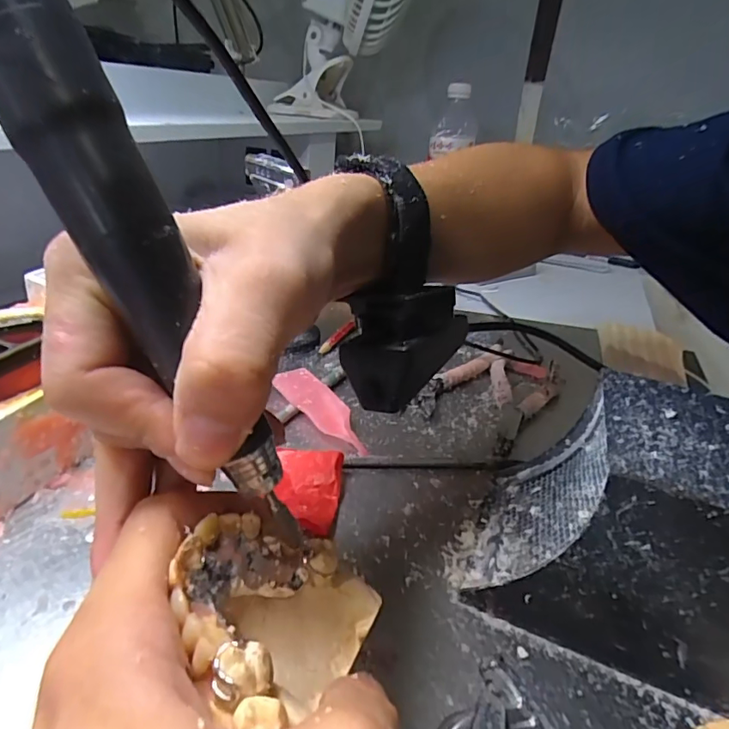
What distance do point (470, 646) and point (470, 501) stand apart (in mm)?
81

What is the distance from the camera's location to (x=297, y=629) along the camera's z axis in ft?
0.477

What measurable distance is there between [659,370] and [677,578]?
0.303m

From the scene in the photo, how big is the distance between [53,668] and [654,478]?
17.3cm

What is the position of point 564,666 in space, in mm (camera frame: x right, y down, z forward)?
(75, 113, 206)

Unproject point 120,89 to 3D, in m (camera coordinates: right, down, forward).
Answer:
(-0.316, -0.356, 0.603)

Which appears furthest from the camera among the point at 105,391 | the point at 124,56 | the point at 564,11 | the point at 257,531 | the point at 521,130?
the point at 521,130

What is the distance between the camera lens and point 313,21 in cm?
78.6

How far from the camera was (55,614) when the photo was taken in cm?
19.8

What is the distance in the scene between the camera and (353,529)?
0.250m

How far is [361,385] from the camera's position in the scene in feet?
0.693

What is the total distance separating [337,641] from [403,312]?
0.379 ft

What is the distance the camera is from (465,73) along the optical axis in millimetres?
1016

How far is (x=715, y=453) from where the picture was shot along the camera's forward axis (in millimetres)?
189

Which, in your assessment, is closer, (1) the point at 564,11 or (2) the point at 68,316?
(2) the point at 68,316

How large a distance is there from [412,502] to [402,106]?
933mm

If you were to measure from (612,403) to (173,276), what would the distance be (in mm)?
177

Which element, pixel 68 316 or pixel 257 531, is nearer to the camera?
pixel 68 316

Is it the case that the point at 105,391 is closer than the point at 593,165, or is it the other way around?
the point at 105,391

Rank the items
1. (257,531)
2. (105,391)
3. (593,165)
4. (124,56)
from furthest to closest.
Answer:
(124,56)
(593,165)
(257,531)
(105,391)

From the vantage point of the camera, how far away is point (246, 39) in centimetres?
101.2

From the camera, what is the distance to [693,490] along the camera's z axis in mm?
170

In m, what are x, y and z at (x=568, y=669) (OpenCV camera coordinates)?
(0.076, 0.114, 0.206)
